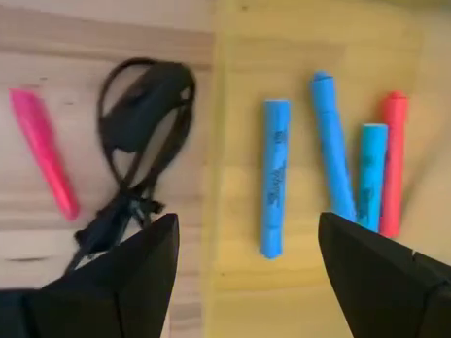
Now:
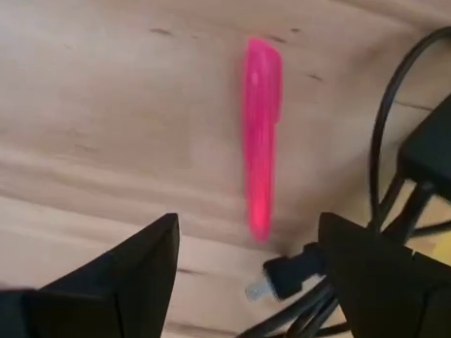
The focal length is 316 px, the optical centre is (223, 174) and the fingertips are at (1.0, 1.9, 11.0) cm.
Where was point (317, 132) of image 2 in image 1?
[84, 137]
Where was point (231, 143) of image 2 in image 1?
[28, 157]
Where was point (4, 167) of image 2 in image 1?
out of view
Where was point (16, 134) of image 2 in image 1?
out of view
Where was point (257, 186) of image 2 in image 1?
[53, 181]
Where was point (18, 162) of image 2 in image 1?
out of view
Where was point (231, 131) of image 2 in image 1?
[24, 150]
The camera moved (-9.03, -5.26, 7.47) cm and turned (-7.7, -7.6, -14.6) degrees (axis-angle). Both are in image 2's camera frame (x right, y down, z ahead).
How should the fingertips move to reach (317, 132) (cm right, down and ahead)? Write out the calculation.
Match in image 1: (84, 137)
Lens distortion: small
Corrected for the turn = (84, 137) rotated by (7.7, 7.6, 14.6) degrees = (146, 68)
Parallax in x = 146 − 317 = -171 px
Pixels from centre = 146 − 223 = -77 px
Depth = (focal length × move right − pixels from centre × move ahead) / parallax = (316 × (-9.03) − (-77) × 7.47) / (-171) = (-2853.48 − (-575.19)) / (-171) = -2278.29 / (-171) = 13.3 cm
Right of the camera = (x − centre x) × depth / focal length = (317 − 223) × 13.3 / 316 = 4.0 cm
Down from the camera = (y − centre y) × depth / focal length = (132 − 174) × 13.3 / 316 = -1.8 cm
Offset = (right, down, depth) − fingertips = (4.0, -1.8, 13.3) − (1.0, 1.9, 11.0) = (3.0, -3.7, 2.3) cm
Between the fingers? no
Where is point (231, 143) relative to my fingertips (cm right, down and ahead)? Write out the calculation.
Match in image 1: (28, 157)
Lens distortion: small
Corrected for the turn = (28, 157) rotated by (7.7, 7.6, 14.6) degrees = (92, 75)
Parallax in x = 92 − 231 = -139 px
Pixels from centre = 92 − 223 = -131 px
Depth = (focal length × move right − pixels from centre × move ahead) / parallax = (316 × (-9.03) − (-131) × 7.47) / (-139) = (-2853.48 − (-978.57)) / (-139) = -1874.91 / (-139) = 13.5 cm
Right of the camera = (x − centre x) × depth / focal length = (231 − 223) × 13.5 / 316 = 0.3 cm
Down from the camera = (y − centre y) × depth / focal length = (143 − 174) × 13.5 / 316 = -1.3 cm
Offset = (right, down, depth) − fingertips = (0.3, -1.3, 13.5) − (1.0, 1.9, 11.0) = (-0.7, -3.2, 2.5) cm
Between the fingers? no
